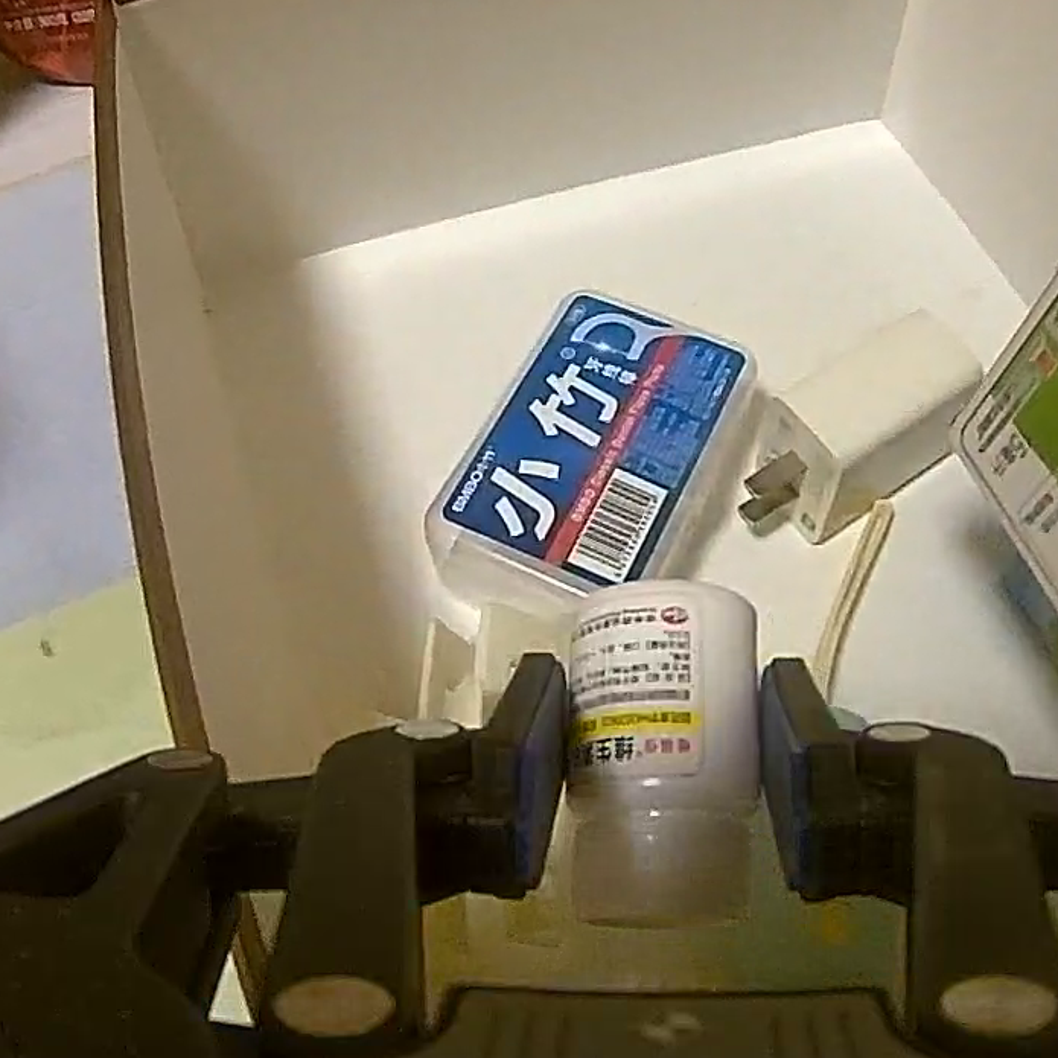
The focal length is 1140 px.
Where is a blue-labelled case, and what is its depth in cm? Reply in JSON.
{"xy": [592, 458], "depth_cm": 26.5}
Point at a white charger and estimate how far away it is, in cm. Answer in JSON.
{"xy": [877, 420], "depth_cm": 26.6}
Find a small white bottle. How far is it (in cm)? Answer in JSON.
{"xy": [658, 710], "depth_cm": 13.8}
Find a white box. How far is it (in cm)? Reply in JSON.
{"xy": [518, 108], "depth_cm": 32.2}
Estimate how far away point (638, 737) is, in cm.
13.6
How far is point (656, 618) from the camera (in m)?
0.146
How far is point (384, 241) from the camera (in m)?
0.341
